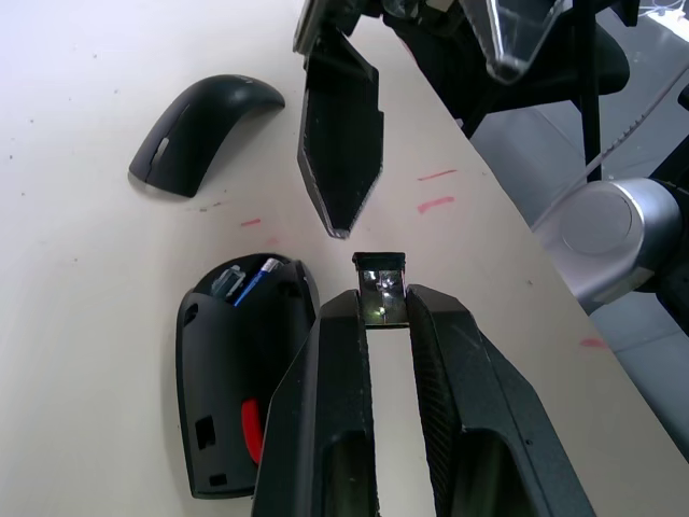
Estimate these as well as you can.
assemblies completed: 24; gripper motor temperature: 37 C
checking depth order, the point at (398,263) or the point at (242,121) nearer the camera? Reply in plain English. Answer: Pretty sure it's the point at (398,263).
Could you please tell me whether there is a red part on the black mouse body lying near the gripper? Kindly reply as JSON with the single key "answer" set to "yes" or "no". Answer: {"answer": "yes"}
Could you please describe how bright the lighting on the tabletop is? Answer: Bright, almost washed out at the left
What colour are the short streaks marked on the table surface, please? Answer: Pinkish red
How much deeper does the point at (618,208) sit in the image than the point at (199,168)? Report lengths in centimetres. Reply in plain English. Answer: Around 8.7 centimetres, I think.
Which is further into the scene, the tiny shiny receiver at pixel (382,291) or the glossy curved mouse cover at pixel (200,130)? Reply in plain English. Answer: The farther one is the glossy curved mouse cover.
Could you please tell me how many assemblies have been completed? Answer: 24 assemblies
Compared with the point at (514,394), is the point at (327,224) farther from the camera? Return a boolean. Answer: true
